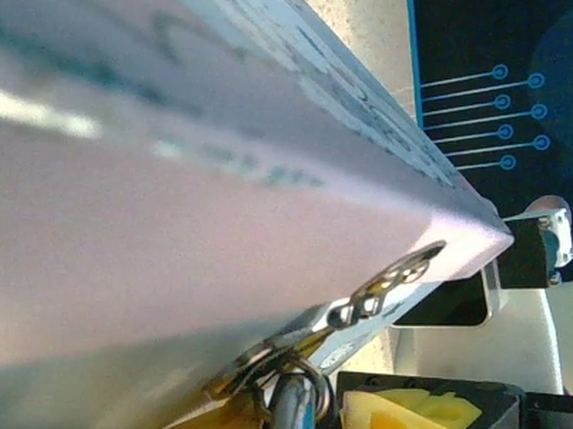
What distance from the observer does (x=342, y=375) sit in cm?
20.7

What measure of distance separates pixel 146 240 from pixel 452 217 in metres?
0.066

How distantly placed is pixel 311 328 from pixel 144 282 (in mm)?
38

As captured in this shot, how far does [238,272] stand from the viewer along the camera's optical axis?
6.3cm

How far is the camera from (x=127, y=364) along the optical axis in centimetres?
6.3

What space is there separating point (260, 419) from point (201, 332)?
0.020 meters

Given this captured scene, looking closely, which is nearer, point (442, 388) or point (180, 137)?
point (180, 137)

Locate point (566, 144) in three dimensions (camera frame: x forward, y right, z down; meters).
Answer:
(0.628, 0.320, -0.080)

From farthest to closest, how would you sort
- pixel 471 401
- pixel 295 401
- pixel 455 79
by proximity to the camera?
pixel 455 79
pixel 471 401
pixel 295 401

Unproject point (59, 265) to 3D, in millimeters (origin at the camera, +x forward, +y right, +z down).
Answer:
(47, -19, 4)

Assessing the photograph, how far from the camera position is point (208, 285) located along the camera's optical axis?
6.1 cm

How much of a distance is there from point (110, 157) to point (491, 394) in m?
0.148

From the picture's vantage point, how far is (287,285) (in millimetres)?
72

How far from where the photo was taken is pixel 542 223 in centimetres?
18.0

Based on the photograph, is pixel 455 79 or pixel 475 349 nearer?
pixel 475 349

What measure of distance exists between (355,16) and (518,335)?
1.163ft

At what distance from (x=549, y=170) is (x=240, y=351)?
64.2 centimetres

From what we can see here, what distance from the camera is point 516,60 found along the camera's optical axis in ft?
2.162

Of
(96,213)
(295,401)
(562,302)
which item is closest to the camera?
(96,213)

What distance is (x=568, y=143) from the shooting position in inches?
24.73

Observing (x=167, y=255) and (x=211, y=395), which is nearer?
(x=167, y=255)

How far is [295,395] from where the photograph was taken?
0.236 feet

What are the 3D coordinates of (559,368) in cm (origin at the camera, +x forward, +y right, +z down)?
(18.3, 9.2, 5.2)
